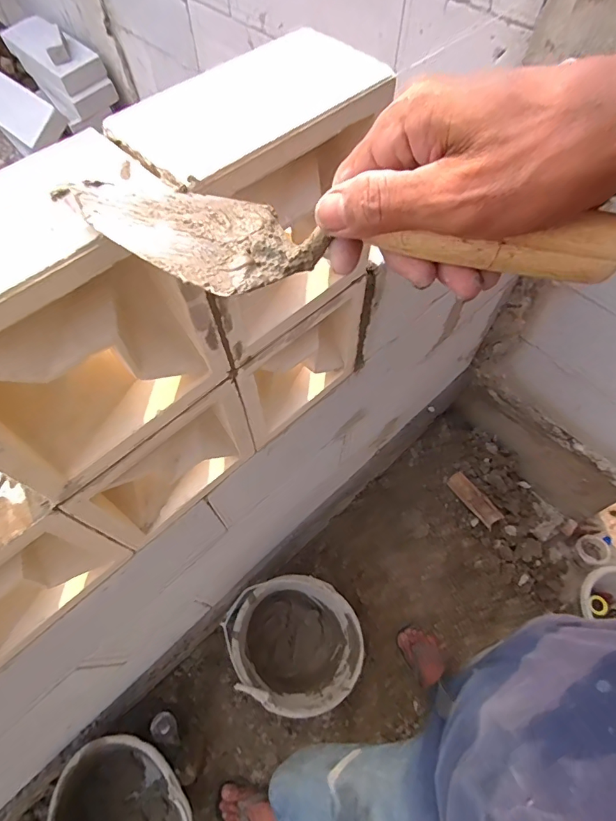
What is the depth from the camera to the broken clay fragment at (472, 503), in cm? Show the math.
Opposite edges: (450, 476), (497, 522)
True size across the view ≈ 21.9 cm
Size in pixels = sqrt((497 - 450)^2 + (522 - 476)^2) = 66 px
Focal length ≈ 440 px
Distance = focal length * true size / size in pixels = 440 * 21.9 / 66 = 146.0 cm
